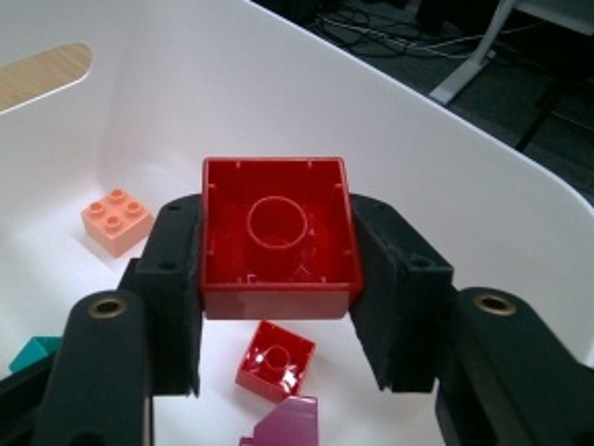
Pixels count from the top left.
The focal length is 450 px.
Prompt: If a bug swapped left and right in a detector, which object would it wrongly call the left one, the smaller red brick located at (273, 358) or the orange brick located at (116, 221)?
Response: The smaller red brick

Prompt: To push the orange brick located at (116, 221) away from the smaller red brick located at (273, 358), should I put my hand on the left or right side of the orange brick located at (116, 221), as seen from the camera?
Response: Right

